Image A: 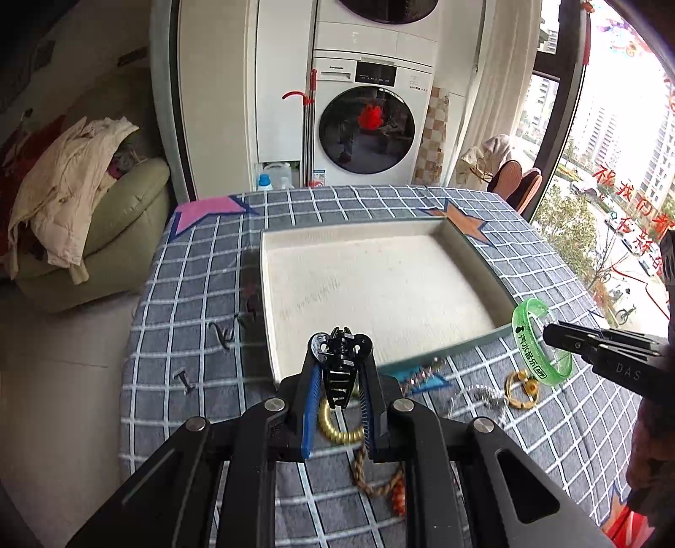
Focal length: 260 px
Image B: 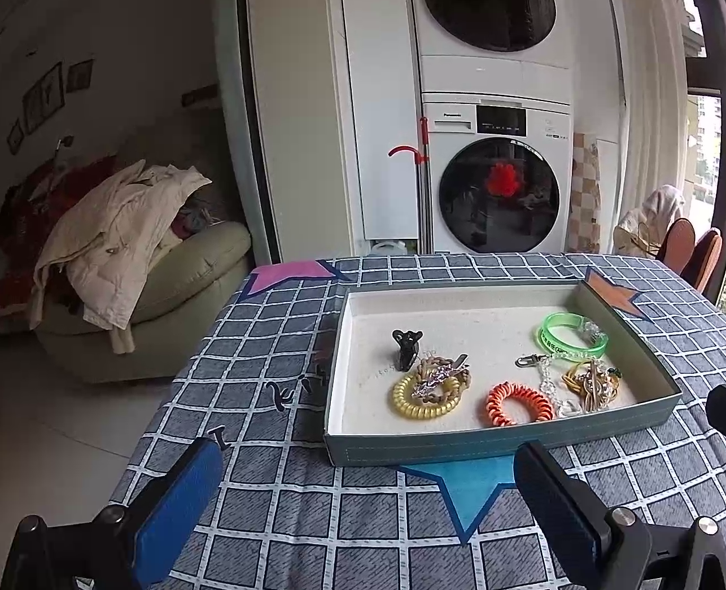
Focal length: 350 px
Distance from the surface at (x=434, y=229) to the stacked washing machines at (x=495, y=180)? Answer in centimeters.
31.6cm
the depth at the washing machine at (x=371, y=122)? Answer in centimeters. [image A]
108.5cm
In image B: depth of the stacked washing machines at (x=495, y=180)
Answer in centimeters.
122.4cm
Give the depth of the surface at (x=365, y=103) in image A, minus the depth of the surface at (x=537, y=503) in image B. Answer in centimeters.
93.0cm
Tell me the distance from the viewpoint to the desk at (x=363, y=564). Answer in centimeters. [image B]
15.4cm
